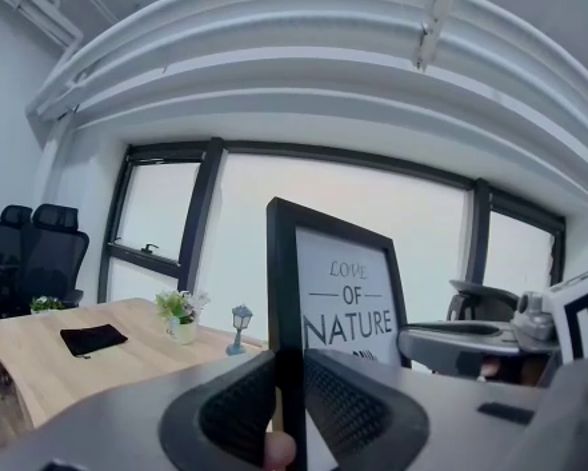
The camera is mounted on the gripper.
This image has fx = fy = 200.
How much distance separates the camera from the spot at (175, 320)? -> I'd estimate 561mm.
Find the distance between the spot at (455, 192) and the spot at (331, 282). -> I'd say 1312mm.
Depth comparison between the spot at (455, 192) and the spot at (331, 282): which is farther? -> Probably the spot at (455, 192).
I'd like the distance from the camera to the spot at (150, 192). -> Approximately 1338mm.
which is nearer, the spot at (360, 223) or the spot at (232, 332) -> The spot at (232, 332), it seems.
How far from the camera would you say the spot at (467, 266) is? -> I'd say 924mm.
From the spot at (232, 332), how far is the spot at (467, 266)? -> Somewhere around 1280mm.
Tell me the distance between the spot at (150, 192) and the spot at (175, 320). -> ~1227mm
